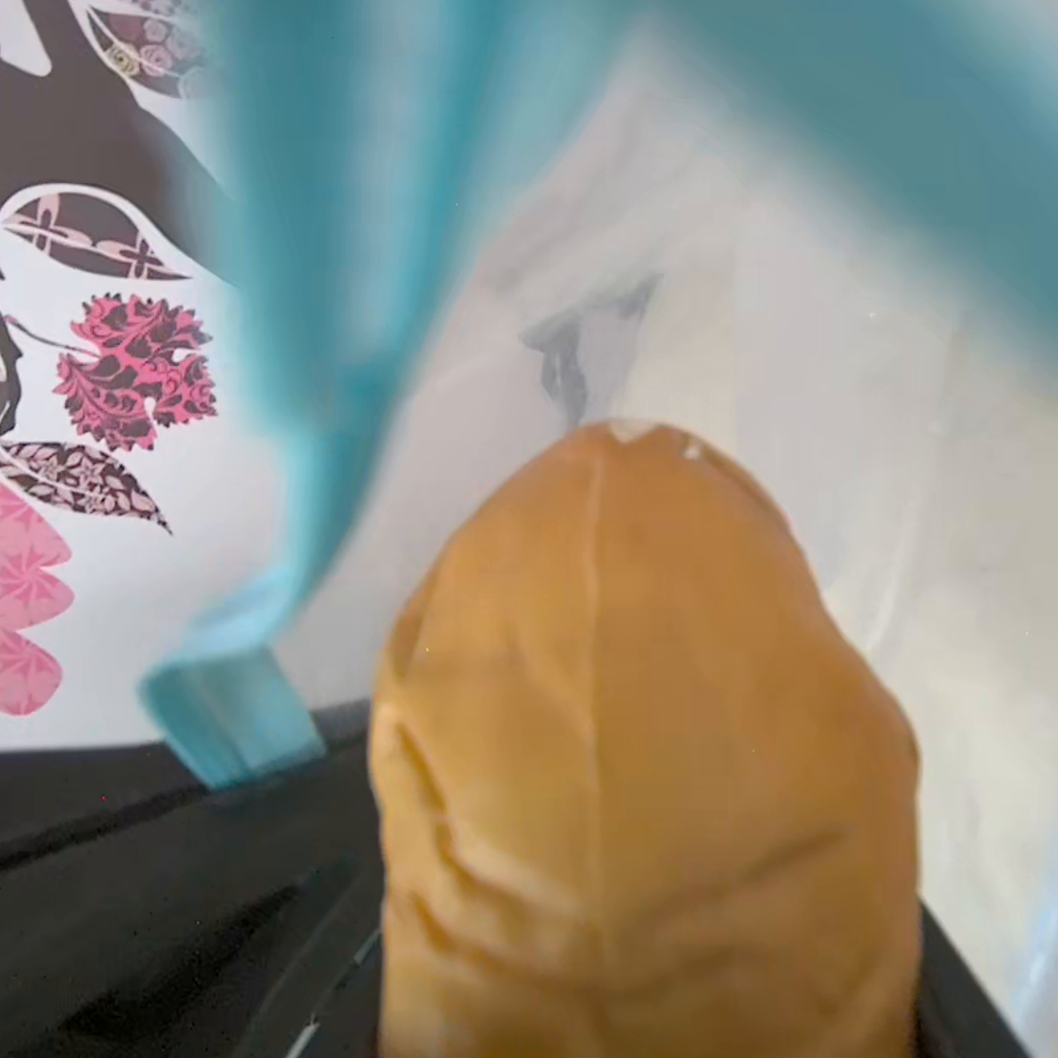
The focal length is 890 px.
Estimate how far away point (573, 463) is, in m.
0.085
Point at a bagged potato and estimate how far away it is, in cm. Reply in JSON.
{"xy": [642, 743], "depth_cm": 7.1}
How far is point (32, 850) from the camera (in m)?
0.100
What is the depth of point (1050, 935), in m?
0.184
